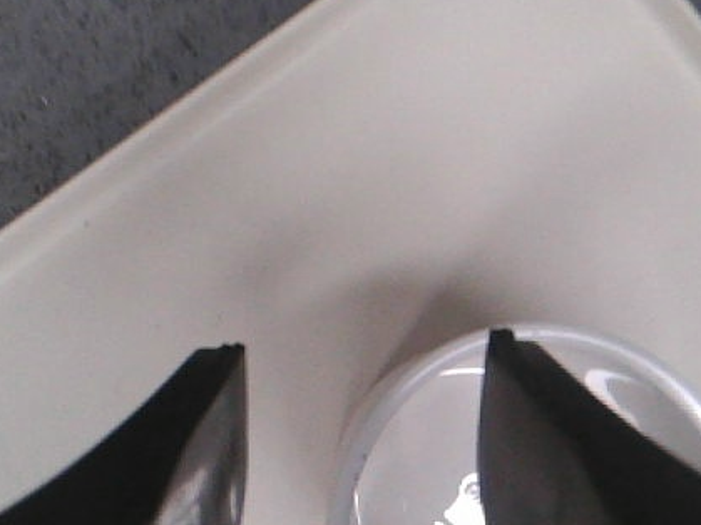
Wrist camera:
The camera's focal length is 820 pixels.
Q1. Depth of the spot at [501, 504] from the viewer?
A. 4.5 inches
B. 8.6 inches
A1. A

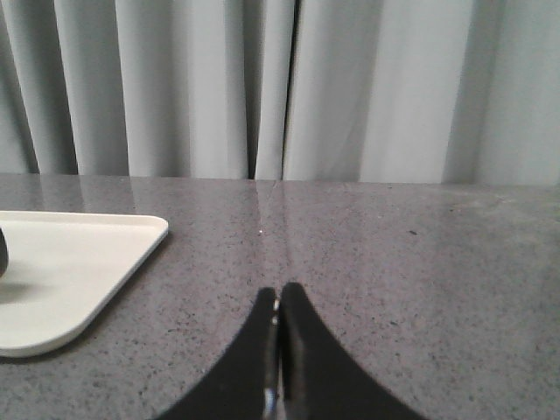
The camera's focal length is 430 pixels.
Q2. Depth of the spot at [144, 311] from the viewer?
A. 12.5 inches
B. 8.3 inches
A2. A

